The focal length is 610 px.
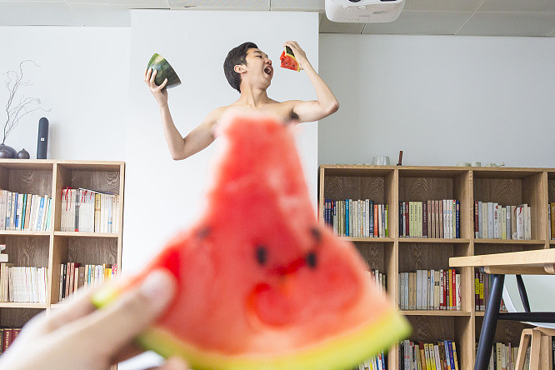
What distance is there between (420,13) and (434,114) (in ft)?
2.44

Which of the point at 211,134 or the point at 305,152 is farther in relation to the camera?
the point at 305,152

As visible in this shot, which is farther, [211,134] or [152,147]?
[152,147]

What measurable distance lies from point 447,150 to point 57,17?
2.90 m

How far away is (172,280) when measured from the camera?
316mm

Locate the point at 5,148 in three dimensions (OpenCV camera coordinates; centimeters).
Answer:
(-180, -24, 395)

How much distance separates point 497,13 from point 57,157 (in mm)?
3151

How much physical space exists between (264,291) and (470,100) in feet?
14.5

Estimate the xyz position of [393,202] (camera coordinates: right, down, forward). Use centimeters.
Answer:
(75, 11, 396)

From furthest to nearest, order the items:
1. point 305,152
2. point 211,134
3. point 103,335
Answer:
1. point 305,152
2. point 211,134
3. point 103,335

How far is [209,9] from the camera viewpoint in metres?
3.98

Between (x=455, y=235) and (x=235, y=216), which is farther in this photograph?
(x=455, y=235)

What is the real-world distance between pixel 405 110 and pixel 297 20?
1.04m

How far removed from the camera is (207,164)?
3.89m

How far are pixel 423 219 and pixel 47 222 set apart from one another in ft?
8.11

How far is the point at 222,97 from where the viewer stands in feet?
13.0

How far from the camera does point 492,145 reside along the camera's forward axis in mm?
4408

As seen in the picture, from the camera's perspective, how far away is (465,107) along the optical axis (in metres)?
4.45

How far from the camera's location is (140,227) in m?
3.81

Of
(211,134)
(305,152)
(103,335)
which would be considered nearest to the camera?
(103,335)

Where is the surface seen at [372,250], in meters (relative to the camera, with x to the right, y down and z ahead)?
(0.66, 0.45, 4.21)

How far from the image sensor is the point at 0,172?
4047 millimetres

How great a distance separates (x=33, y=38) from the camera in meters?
4.34
